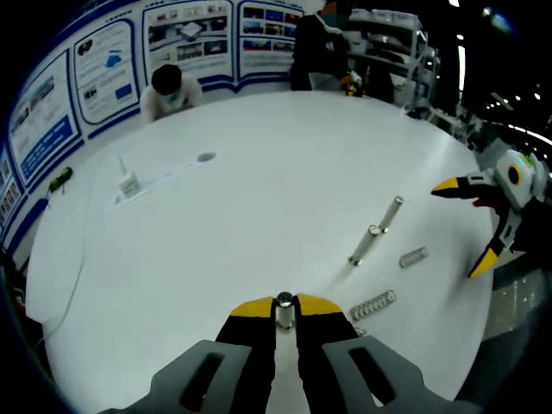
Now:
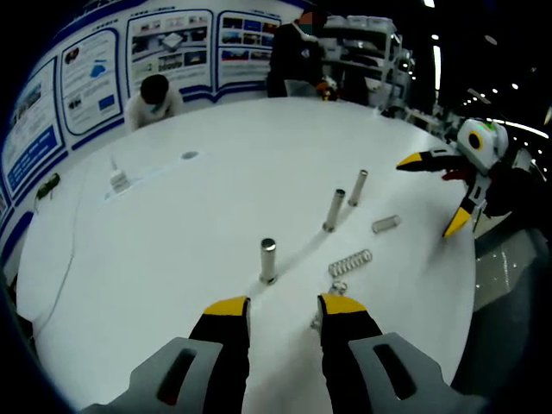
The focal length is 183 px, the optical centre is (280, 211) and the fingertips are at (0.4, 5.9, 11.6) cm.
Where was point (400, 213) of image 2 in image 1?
[428, 244]
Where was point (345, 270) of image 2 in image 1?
[367, 313]
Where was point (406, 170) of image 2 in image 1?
[440, 196]
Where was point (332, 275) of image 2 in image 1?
[353, 318]
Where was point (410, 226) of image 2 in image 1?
[436, 258]
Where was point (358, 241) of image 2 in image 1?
[384, 277]
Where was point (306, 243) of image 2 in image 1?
[329, 278]
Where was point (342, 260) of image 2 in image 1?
[365, 303]
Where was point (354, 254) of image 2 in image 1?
[377, 296]
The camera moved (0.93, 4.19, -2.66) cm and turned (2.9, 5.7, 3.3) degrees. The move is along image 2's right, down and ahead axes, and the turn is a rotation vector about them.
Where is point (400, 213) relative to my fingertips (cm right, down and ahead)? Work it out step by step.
In image 1: (428, 244)
Lens distortion: too large to triangulate
Depth by eye ≈ 25.8 cm
Right of the camera ≈ 20.1 cm
Down from the camera ≈ 0.4 cm
Offset = (right, down, depth) - fingertips = (20.1, 0.4, 25.8) - (0.4, 5.9, 11.6) = (19.7, -5.5, 14.2) cm
If I closed now, would that point be between the fingertips? no
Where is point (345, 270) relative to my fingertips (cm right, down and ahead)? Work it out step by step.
In image 1: (367, 313)
Lens distortion: too large to triangulate
Depth by eye ≈ 17.5 cm
Right of the camera ≈ 6.8 cm
Down from the camera ≈ 6.2 cm
Offset = (right, down, depth) - fingertips = (6.8, 6.2, 17.5) - (0.4, 5.9, 11.6) = (6.4, 0.3, 5.9) cm
If I closed now, would that point be between the fingertips? no
